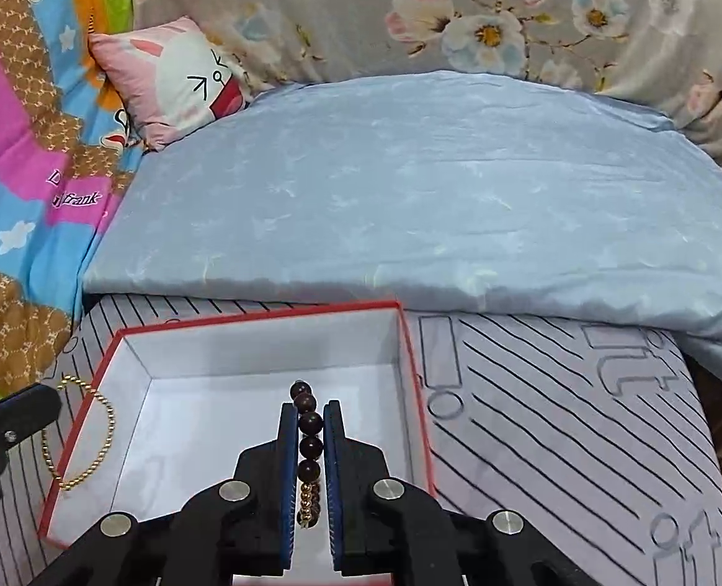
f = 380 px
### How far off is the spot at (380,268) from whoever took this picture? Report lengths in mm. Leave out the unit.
345

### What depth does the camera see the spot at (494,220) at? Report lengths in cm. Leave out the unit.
39.7

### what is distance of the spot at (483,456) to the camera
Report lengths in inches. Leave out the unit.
9.3

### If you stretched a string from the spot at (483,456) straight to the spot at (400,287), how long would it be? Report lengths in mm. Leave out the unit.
158

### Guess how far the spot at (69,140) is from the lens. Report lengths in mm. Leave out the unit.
505

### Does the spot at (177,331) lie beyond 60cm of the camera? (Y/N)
N

